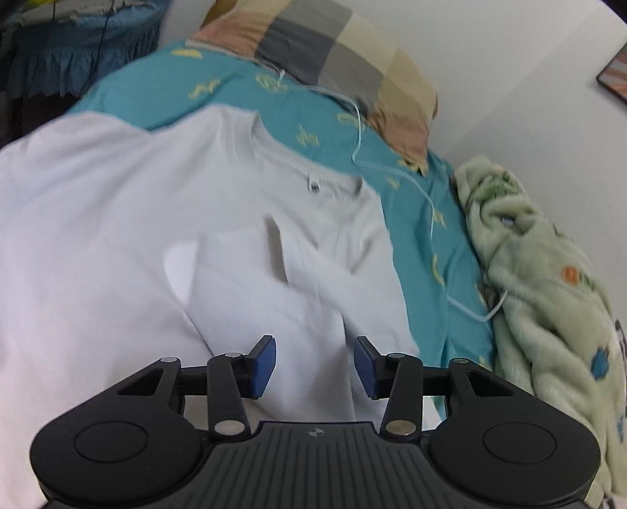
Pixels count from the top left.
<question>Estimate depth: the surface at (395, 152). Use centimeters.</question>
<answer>Close to 66.0 cm.</answer>
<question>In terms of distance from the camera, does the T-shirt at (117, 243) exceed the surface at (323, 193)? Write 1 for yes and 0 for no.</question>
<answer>0</answer>
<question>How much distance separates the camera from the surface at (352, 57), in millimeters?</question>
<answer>593 mm from the camera.</answer>
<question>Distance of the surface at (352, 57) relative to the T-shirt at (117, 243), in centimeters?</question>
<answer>About 72.2 cm apart.</answer>
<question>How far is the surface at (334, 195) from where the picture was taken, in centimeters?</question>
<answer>About 34.5 cm from the camera.</answer>
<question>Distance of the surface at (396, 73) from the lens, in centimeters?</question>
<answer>Somewhere near 64.6 cm.</answer>
